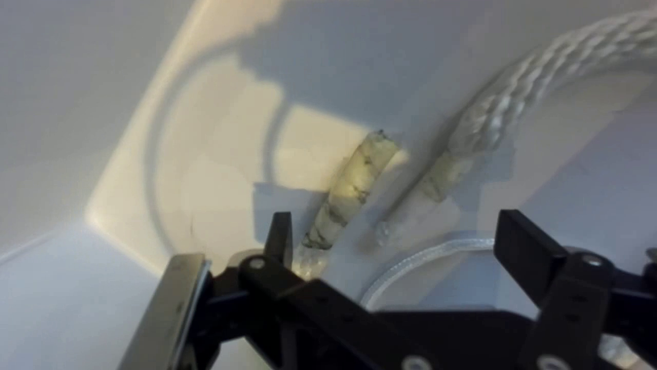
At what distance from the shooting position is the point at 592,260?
0.377 ft

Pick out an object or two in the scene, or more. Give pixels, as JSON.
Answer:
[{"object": "thick braided white rope", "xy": [554, 72]}, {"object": "thin white cord", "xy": [436, 252]}]

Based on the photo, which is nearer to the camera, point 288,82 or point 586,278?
point 586,278

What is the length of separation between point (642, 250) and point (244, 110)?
0.644 ft

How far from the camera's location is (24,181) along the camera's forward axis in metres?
0.169

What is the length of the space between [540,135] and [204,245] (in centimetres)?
17.4

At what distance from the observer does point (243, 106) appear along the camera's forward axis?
0.593ft

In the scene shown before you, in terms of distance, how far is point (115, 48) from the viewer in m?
0.163

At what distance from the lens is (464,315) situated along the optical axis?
0.094m

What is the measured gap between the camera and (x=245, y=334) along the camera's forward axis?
0.116 metres

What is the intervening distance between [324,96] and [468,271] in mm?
112

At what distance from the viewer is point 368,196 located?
0.181 metres

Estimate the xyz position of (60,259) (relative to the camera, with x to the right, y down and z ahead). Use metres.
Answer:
(-0.136, 0.038, 0.191)

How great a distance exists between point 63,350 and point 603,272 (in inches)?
8.25

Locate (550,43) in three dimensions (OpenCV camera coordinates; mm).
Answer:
(91, -58, 155)

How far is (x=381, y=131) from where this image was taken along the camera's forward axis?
175 mm

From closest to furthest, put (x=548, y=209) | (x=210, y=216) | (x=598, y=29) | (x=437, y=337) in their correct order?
(x=437, y=337) < (x=598, y=29) < (x=548, y=209) < (x=210, y=216)

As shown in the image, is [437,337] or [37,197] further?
[37,197]
